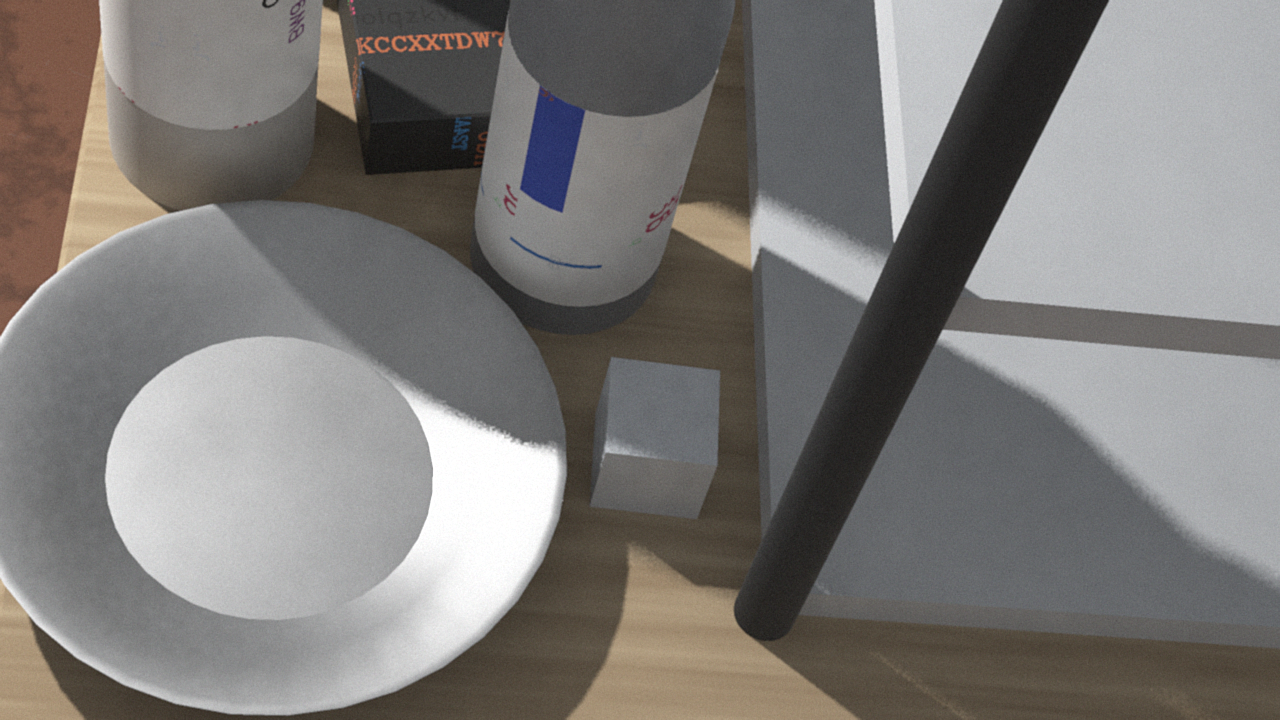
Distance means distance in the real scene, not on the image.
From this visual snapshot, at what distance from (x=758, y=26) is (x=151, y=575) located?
0.261 metres

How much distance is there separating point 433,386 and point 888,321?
182 millimetres

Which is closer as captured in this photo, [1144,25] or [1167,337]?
[1167,337]

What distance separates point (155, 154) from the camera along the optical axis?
619 mm

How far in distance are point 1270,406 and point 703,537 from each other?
0.176 metres

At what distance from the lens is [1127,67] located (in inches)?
20.21

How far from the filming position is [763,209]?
655 mm

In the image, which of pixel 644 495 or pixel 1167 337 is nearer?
pixel 1167 337

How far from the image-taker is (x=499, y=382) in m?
0.604

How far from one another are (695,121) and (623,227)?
39mm

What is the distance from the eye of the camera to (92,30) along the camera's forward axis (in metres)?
1.453

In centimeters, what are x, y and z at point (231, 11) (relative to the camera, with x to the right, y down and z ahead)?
(-10.5, -9.0, 56.5)

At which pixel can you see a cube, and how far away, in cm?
[655, 438], 58.6 cm

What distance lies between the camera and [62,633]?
539mm

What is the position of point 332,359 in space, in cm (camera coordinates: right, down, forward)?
(-8.6, 0.0, 61.4)

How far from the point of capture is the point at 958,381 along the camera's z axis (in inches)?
24.93

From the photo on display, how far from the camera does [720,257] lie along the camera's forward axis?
0.660 meters

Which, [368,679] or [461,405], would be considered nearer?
[368,679]
